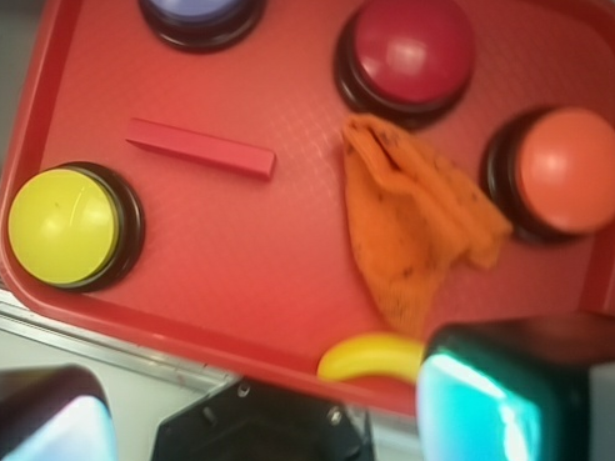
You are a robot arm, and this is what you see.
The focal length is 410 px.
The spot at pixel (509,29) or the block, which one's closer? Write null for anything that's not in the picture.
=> The block.
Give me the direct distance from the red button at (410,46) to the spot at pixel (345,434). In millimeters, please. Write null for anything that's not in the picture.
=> Approximately 239 mm.
